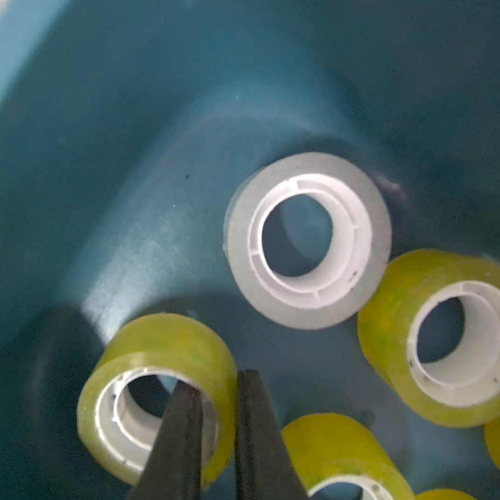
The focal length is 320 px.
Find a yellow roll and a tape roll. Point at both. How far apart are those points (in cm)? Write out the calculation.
Yellow roll: at (462, 389), depth ≈ 9.7 cm
Tape roll: at (163, 344), depth ≈ 8.7 cm
Offset across the image ≈ 9.2 cm
Depth offset = 9.7 - 8.7 = 1.0 cm
Total distance = √(offset across the image² + depth offset²) = √(9.2² + 1.0²) = 9.3 cm
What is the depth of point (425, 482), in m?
0.117
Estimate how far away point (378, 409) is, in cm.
11.4
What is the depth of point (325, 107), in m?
0.103
